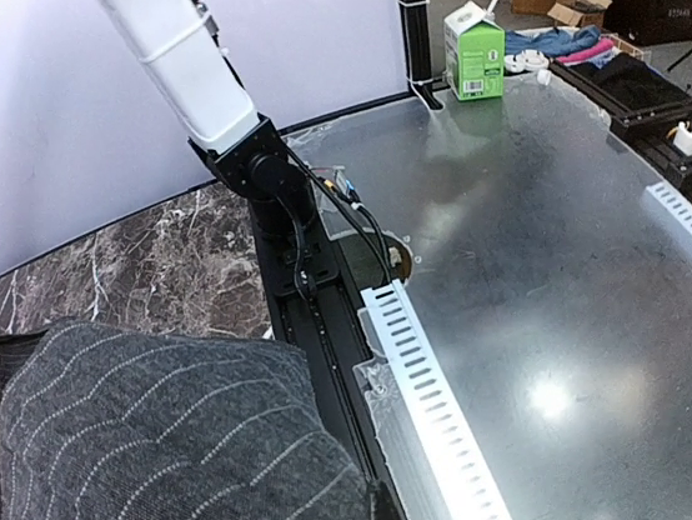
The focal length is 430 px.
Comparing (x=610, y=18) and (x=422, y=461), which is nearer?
(x=422, y=461)

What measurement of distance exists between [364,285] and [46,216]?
538 millimetres

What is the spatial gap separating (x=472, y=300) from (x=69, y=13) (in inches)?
22.85

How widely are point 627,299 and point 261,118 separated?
37.0 cm

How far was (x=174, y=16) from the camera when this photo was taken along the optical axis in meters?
0.25

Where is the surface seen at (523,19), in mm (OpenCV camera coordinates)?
(1386, -1903, 2812)

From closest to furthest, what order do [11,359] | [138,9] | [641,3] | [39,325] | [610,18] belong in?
[138,9], [11,359], [39,325], [641,3], [610,18]

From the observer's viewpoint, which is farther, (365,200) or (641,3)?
(641,3)

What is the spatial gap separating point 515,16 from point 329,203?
331.9cm

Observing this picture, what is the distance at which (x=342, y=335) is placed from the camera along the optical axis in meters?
0.38

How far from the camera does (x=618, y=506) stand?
23.1cm

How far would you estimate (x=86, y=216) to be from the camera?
2.000 feet

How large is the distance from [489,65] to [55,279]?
68.8 cm

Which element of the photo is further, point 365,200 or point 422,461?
point 365,200

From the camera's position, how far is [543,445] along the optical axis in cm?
27.7

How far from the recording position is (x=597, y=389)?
0.29 meters

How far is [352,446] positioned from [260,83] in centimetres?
48.6

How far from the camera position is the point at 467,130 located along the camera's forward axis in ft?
1.79

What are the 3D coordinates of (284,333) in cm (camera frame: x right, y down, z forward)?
(-5.7, 6.7, 38.7)

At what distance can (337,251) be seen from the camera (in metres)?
0.44

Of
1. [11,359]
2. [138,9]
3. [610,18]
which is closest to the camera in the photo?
[138,9]

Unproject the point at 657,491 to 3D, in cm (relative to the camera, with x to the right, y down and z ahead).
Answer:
(23.3, 17.2, 22.8)

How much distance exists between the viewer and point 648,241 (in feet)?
1.23
